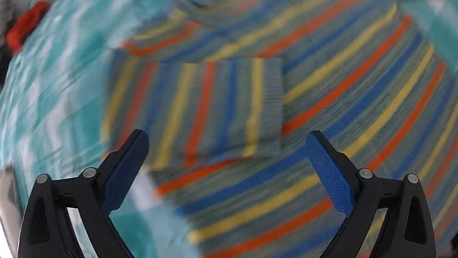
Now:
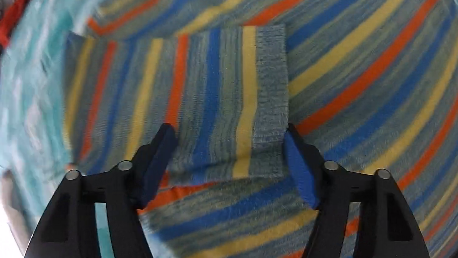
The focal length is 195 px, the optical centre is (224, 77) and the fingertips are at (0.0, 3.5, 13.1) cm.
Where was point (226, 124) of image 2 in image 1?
[240, 121]
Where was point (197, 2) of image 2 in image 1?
[219, 38]
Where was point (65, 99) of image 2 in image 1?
[108, 102]
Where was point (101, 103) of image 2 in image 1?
[141, 106]
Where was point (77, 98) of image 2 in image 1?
[118, 102]
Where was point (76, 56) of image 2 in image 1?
[119, 69]
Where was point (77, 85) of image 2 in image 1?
[119, 92]
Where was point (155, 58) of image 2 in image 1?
[188, 77]
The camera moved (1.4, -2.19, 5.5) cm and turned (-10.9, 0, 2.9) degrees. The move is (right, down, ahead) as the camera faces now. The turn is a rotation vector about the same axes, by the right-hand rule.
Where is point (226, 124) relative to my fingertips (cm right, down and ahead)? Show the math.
Same point in image 1: (240, 121)
Lens distortion: small
With the camera's turn undone = (240, 121) rotated by (10.9, 0, -2.9) degrees = (241, 82)
Shift in y = 82 - 124 = -42 px
Pixels from centre = 82 - 77 = 5 px
Depth = (focal length * move down - pixels from centre * move ahead) / shift = (195 * (-2.19) - 5 * 5.5) / (-42) = (-427.05 - 27.5) / (-42) = -454.55 / (-42) = 10.8 cm
Right of the camera = (x - centre x) * depth / focal length = (226 - 224) * 10.8 / 195 = 0.1 cm
Down from the camera = (y - centre y) * depth / focal length = (124 - 77) * 10.8 / 195 = 2.6 cm
From the fingertips = (right, down, depth) - fingertips = (0.1, 2.6, 10.8) - (0.0, 3.5, 13.1) = (0.1, -0.9, -2.3) cm
Is that point where the fingertips would close? maybe
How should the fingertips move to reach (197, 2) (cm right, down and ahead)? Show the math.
Same point in image 1: (219, 38)
Lens distortion: too large to triangulate
Depth by eye ≈ 14.4 cm
Right of the camera ≈ -2.2 cm
Down from the camera ≈ -5.9 cm
From the fingertips = (right, down, depth) - fingertips = (-2.2, -5.9, 14.4) - (0.0, 3.5, 13.1) = (-2.2, -9.4, 1.3) cm
Is that point where the fingertips would close? no
